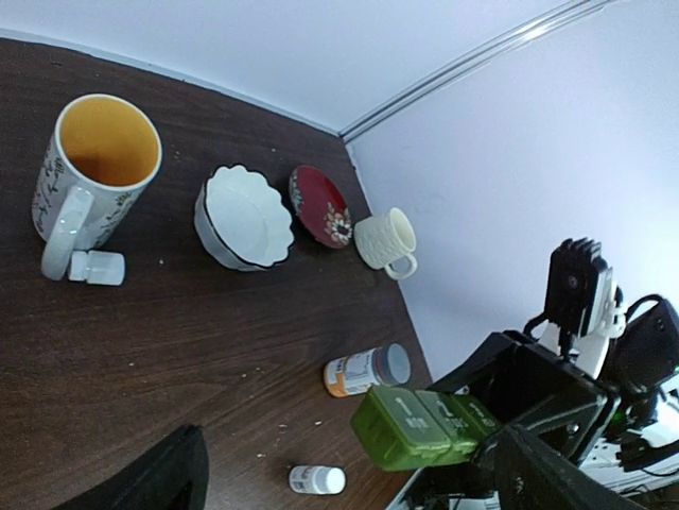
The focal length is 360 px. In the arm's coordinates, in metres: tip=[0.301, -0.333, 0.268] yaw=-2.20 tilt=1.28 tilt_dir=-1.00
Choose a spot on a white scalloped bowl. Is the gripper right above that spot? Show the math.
White scalloped bowl: pixel (241, 220)
Going straight down, the gripper lands at: (112, 453)
Offset right in the picture ≈ 0.064 m
Offset up in the picture ≈ 0.305 m
Picture right, in the arm's axes = (cos(yaw), sin(yaw)) = (cos(-2.20), sin(-2.20)) = (-0.589, -0.808)
Picture up, in the arm's axes = (-sin(yaw), cos(yaw)) = (0.808, -0.589)
Move = offset right * picture right + offset up * picture up = 0.064 * (-0.589, -0.808) + 0.305 * (0.808, -0.589) = (0.209, -0.231) m
New position = tip + move = (0.301, -0.333) + (0.209, -0.231) = (0.510, -0.564) m
Length of the move = sqrt(0.209^2 + (-0.231)^2) = 0.312 m
Lined up (within 0.02 m)? 0.312 >= 0.02, so no
